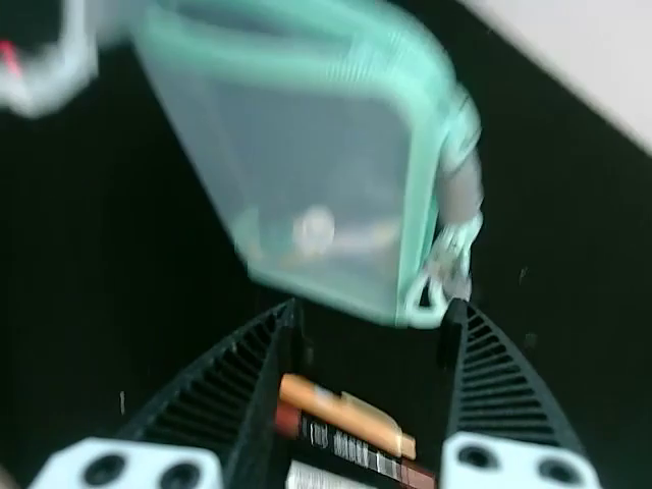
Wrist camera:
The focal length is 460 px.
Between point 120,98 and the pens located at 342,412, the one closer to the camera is the pens located at 342,412.
